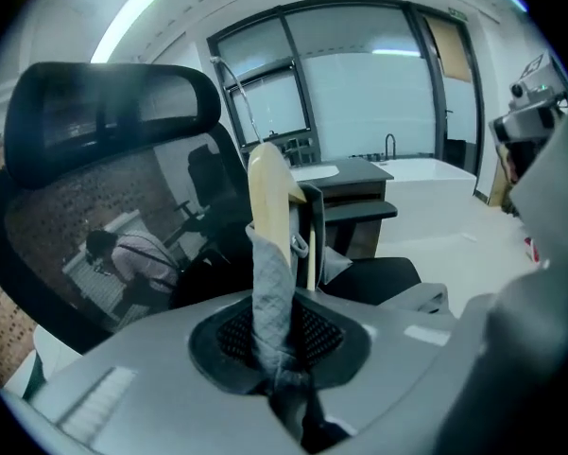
Measure the straight-line distance from the spot at x=353, y=210 to the spot at x=270, y=110. In mm, please. No need to be exact.
1663 mm
The spot at x=392, y=114 further away than the spot at x=215, y=176? Answer yes or no.
yes
Which has the larger depth value, the spot at x=400, y=271 or the spot at x=337, y=121?
the spot at x=337, y=121
Give me the direct distance from the spot at x=400, y=271 to the spot at x=337, y=121. In mm, please. No need to be exact.
1669 mm
Can you tell how far the spot at x=270, y=110 is from the camera in mm? No need to be exact.
1365 mm
Tell me whether the spot at x=344, y=198 is closer to the camera than the spot at x=353, y=210. Answer yes or no.
no
